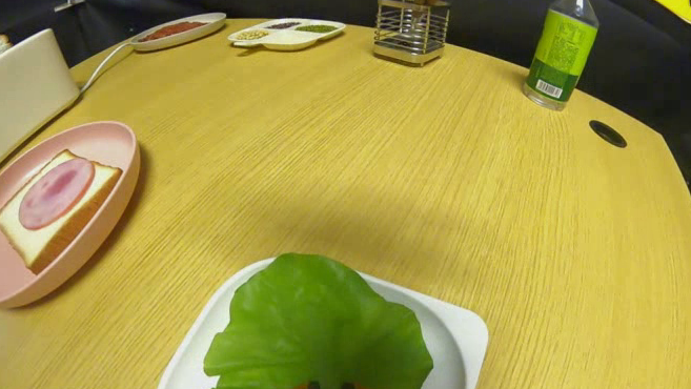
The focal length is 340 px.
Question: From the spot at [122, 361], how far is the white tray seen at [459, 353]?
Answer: 0.185 m

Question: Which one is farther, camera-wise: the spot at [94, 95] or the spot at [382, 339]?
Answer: the spot at [94, 95]

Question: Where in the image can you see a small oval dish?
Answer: [178, 32]

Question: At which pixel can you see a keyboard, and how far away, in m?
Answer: not in view

